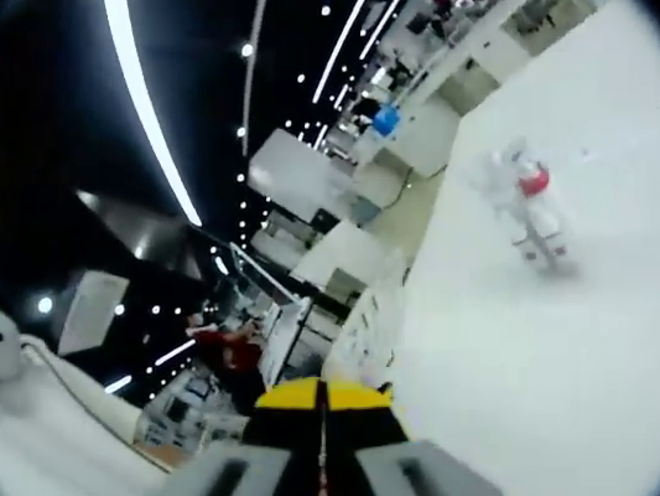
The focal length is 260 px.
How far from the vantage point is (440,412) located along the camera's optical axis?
291 millimetres

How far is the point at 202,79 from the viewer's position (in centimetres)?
218.4

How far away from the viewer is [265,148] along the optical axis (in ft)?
14.659

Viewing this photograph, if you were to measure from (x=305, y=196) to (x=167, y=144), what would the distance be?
2722 millimetres

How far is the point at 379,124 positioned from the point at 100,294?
3.592m

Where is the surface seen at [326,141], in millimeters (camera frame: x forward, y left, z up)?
(5023, 66, 2179)

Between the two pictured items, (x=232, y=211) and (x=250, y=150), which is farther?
(x=232, y=211)

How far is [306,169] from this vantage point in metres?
4.458

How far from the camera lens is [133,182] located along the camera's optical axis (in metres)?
2.098

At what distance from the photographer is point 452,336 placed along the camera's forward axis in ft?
1.227

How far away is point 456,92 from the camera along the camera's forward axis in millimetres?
2505

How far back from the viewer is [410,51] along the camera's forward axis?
3.874m

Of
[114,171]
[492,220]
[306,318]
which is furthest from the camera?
[114,171]

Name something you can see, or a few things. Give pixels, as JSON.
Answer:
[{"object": "white table", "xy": [545, 367]}]

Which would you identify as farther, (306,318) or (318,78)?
(318,78)

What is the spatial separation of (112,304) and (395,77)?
6090 mm

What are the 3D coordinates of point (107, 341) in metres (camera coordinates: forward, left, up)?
(2.596, 3.319, -1.328)

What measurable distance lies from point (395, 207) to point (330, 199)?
127.3cm
